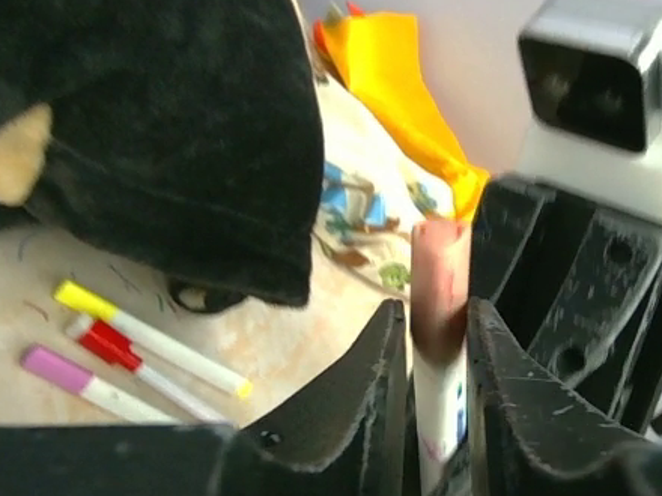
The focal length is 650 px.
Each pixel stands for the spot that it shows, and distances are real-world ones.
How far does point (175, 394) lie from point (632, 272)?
27.4cm

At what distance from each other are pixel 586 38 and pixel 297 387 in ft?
1.088

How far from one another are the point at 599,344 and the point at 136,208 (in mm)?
214

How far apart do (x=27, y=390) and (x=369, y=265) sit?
280 mm

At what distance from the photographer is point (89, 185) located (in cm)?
29.2

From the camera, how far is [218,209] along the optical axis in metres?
0.332

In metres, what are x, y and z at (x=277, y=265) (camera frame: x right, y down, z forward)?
(-0.028, 0.009, 0.372)

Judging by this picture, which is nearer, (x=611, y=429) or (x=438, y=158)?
(x=611, y=429)

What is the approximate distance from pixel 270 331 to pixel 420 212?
18.1 cm

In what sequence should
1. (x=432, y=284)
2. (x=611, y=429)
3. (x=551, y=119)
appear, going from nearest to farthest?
(x=611, y=429) < (x=432, y=284) < (x=551, y=119)

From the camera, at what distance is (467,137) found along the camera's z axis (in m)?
0.736

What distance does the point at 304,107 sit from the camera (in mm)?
342

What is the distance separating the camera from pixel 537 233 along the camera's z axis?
0.192 meters

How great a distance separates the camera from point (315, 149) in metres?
0.359

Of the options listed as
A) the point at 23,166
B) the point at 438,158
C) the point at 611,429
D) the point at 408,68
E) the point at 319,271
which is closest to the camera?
the point at 611,429

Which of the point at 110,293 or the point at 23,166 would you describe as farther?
the point at 110,293

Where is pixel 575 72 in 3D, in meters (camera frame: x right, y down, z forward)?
(0.071, -0.051, 0.181)

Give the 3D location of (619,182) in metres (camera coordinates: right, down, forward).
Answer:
(0.090, -0.020, 0.191)

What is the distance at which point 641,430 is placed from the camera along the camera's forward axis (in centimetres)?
19.2

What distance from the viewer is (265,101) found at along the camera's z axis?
0.315 m

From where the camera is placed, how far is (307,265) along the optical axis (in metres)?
0.390

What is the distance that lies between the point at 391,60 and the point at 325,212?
0.265 m

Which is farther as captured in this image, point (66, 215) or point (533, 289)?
point (66, 215)
